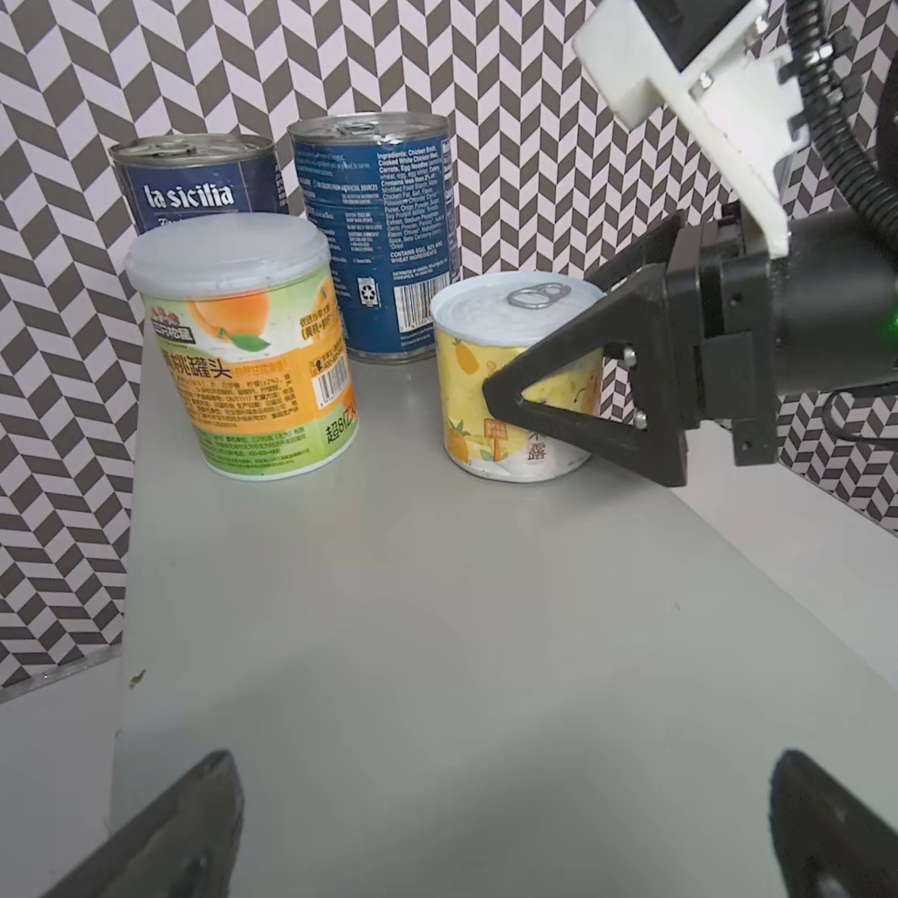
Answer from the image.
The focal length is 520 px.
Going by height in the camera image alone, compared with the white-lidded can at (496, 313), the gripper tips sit lower.
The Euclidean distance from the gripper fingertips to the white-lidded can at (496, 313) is 16.9cm.
